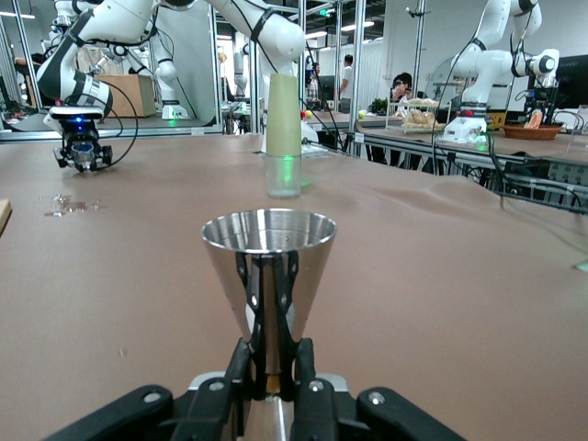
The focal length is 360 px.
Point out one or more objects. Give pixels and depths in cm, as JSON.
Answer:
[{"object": "jigger", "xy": [268, 277], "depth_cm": 11.3}]

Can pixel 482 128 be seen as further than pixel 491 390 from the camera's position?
Yes

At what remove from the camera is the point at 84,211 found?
0.62m

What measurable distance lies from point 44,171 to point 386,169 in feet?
3.08

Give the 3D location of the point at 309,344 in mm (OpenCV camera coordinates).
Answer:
(5, 52, 155)

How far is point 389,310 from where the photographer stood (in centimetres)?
34.6

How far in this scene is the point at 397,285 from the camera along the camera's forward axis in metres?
0.39

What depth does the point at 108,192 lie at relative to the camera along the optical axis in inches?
29.70

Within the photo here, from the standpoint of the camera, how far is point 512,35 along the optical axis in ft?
5.12

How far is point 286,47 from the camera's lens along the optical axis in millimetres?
1014

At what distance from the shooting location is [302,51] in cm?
105.0

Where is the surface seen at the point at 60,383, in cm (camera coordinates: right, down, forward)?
(-17.1, 11.5, 25.5)

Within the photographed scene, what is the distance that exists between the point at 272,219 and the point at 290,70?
106.8 centimetres

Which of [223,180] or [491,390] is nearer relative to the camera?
[491,390]

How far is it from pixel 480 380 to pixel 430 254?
22.6 cm

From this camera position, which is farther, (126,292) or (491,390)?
(126,292)

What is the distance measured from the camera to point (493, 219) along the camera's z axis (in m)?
0.61

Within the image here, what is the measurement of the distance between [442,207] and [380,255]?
0.27m
